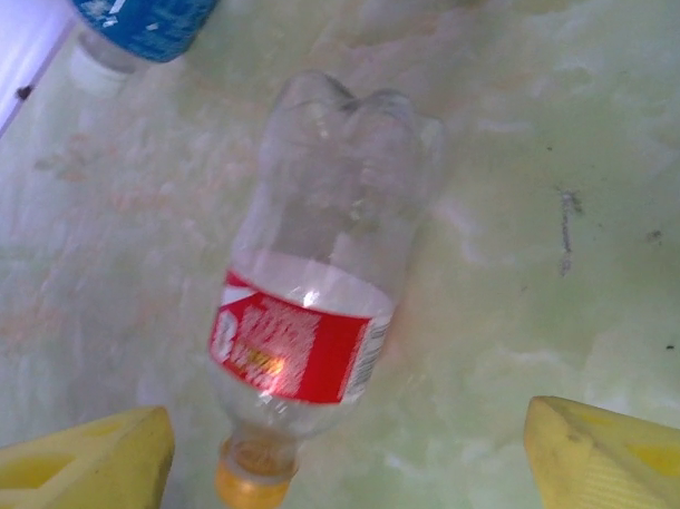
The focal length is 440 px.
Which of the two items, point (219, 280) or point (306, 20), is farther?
point (219, 280)

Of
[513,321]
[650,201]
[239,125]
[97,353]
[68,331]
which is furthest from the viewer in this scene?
[68,331]

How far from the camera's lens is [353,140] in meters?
0.132

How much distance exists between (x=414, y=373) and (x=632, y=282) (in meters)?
0.080

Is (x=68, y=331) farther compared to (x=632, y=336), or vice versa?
(x=68, y=331)

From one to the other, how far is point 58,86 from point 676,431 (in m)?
0.460

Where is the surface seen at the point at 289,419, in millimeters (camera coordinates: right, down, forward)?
(-17, 55, 144)

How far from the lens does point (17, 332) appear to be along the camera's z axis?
0.414 meters

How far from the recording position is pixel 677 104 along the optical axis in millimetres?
122

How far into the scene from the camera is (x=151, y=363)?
0.905 ft

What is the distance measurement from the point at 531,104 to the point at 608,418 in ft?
0.345

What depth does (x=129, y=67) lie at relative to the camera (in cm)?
24.9

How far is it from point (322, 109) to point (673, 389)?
5.04 inches

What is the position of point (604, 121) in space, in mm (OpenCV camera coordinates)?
(81, -41, 132)

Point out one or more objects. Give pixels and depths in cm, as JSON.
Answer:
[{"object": "red-labelled bottle", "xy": [314, 309], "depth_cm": 13.0}, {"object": "blue-labelled bottle", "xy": [136, 19], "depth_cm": 21.5}]

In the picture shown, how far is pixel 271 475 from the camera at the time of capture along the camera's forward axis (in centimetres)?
16.2

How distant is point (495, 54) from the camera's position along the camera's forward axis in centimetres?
15.2

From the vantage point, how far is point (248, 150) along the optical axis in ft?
0.743
